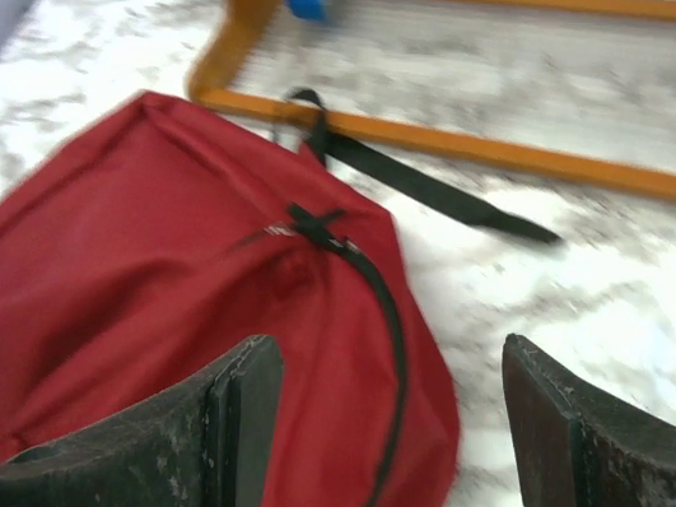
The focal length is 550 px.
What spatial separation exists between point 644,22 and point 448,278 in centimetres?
28.2

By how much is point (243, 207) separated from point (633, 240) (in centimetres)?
27.7

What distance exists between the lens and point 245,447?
11.8cm

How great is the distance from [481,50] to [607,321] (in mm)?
274

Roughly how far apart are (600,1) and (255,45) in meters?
0.33

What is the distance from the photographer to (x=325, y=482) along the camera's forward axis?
29.1 cm

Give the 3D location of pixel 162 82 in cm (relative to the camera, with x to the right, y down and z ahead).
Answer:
(-18.1, -17.8, 61.1)

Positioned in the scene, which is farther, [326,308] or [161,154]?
[161,154]

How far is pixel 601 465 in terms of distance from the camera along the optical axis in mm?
67

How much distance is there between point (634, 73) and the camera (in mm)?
427

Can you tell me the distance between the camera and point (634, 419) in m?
0.08

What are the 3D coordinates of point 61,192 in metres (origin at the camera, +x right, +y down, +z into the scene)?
(-0.219, -0.048, 0.474)

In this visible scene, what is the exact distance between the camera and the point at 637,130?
40.4 cm

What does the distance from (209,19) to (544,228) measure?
0.45 m

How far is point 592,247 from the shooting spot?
0.38 meters

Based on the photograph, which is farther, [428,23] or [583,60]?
[428,23]

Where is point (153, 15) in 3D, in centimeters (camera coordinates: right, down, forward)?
(-20.8, -27.1, 67.2)

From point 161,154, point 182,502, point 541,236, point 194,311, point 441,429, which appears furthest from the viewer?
point 161,154

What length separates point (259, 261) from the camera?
36.9 cm

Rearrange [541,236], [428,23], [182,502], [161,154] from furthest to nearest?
[428,23], [161,154], [541,236], [182,502]

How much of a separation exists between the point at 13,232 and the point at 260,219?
0.704 feet

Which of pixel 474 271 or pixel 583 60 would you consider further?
pixel 583 60

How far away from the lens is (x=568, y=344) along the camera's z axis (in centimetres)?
35.2
